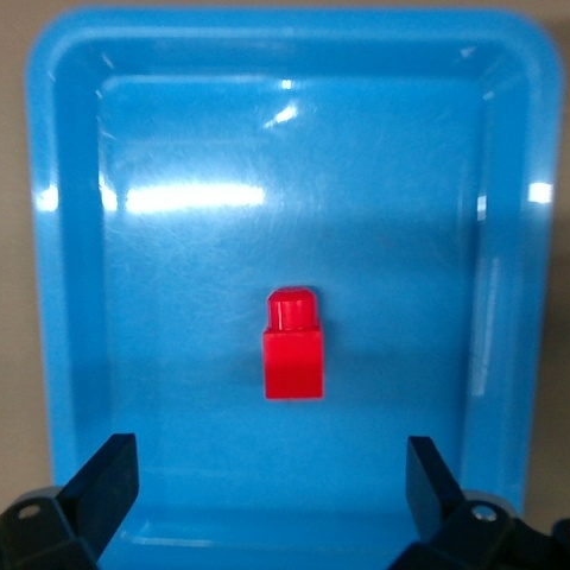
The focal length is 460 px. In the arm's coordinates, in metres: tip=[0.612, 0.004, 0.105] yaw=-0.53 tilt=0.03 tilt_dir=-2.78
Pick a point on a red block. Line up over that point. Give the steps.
Red block: at (292, 337)
Spot straight below the gripper: (284, 390)
Offset right in the image ~ 0.004 m
Offset up in the image ~ 0.028 m
Image right, in the arm's axes = (cos(yaw), sin(yaw)) = (cos(-0.53), sin(-0.53)) = (0.863, -0.506)
Image up, in the arm's axes = (-sin(yaw), cos(yaw)) = (0.506, 0.863)
Move = offset right * image right + offset up * image up = 0.004 * (0.863, -0.506) + 0.028 * (0.506, 0.863) = (0.018, 0.022) m
Target = tip + move = (0.612, 0.004) + (0.018, 0.022) = (0.630, 0.026) m
Length of the move = sqrt(0.018**2 + 0.022**2) = 0.028 m
Lined up already (within 0.02 m)? 0.028 >= 0.02, so no
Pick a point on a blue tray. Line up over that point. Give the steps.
Blue tray: at (229, 154)
Spot straight below the gripper: (284, 390)
Offset right in the image ~ -0.029 m
Offset up in the image ~ 0.127 m
Image right, in the arm's axes = (cos(yaw), sin(yaw)) = (cos(-0.53), sin(-0.53)) = (0.863, -0.506)
Image up, in the arm's axes = (-sin(yaw), cos(yaw)) = (0.506, 0.863)
Move = offset right * image right + offset up * image up = -0.029 * (0.863, -0.506) + 0.127 * (0.506, 0.863) = (0.039, 0.124) m
Target = tip + move = (0.612, 0.004) + (0.039, 0.124) = (0.651, 0.128) m
Length of the move = sqrt(0.039**2 + 0.124**2) = 0.130 m
Lined up already (within 0.02 m)? 0.130 >= 0.02, so no
